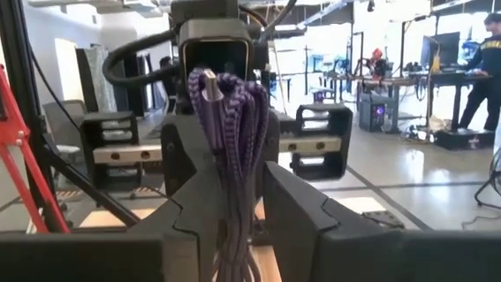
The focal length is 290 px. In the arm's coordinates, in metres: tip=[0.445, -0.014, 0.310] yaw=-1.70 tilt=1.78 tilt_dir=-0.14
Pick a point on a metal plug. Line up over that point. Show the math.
Metal plug: pixel (210, 83)
Going straight down, the gripper lands at: (243, 174)
Error right in the picture: about -0.011 m
Error up in the picture: about -0.002 m
Picture right, in the arm's axes = (cos(yaw), sin(yaw)) = (cos(-1.70), sin(-1.70)) = (-0.129, -0.992)
Picture up, in the arm's axes = (-sin(yaw), cos(yaw)) = (0.992, -0.129)
Move = error right * picture right + error up * picture up = -0.011 * (-0.129, -0.992) + (-0.002) * (0.992, -0.129) = (-0.001, 0.011) m
Goal = tip + move = (0.445, -0.014) + (-0.001, 0.011) = (0.444, -0.003) m
Distance to move = sqrt((-0.001)^2 + 0.011^2) = 0.011 m
Lined up to begin with (within 0.02 m)? 0.011 < 0.02, so yes
